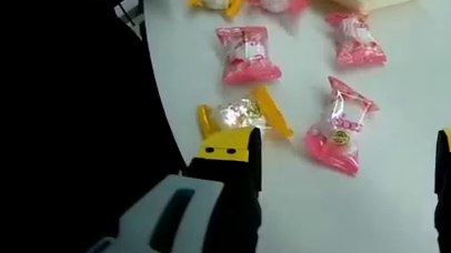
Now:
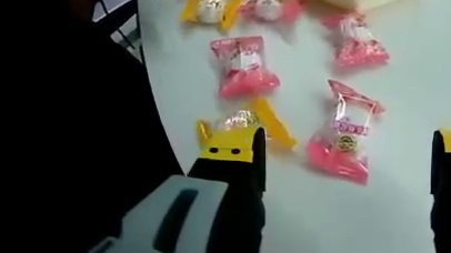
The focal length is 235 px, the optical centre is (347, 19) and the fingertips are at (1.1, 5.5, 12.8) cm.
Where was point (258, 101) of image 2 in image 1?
[259, 91]
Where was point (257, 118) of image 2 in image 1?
[257, 107]
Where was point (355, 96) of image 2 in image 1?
[352, 94]
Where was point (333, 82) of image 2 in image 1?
[333, 79]
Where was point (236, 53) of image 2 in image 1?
[241, 43]
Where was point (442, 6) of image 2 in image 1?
[442, 14]
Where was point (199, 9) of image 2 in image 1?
out of view
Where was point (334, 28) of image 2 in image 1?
[337, 26]
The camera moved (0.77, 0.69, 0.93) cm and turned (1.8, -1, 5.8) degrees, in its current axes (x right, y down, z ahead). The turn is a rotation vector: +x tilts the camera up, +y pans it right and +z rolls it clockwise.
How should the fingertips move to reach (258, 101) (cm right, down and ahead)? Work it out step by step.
Match in image 1: (259, 91)
Lens distortion: too large to triangulate
Estimated depth ≈ 16.8 cm
Right of the camera ≈ -7.1 cm
Down from the camera ≈ 6.5 cm
From the fingertips = (right, down, depth) - fingertips = (-7.1, 6.5, 16.8) - (1.1, 5.5, 12.8) = (-8.2, 1.0, 4.0) cm
If I closed now, would that point be between the fingertips? no
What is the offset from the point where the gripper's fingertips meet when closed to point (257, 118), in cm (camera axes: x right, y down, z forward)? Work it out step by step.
Match in image 1: (257, 107)
Lens distortion: too large to triangulate
Estimated depth ≈ 14.7 cm
Right of the camera ≈ -6.4 cm
Down from the camera ≈ 7.0 cm
From the fingertips = (right, down, depth) - fingertips = (-6.4, 7.0, 14.7) - (1.1, 5.5, 12.8) = (-7.5, 1.5, 1.9) cm
If I closed now, would that point be between the fingertips? no
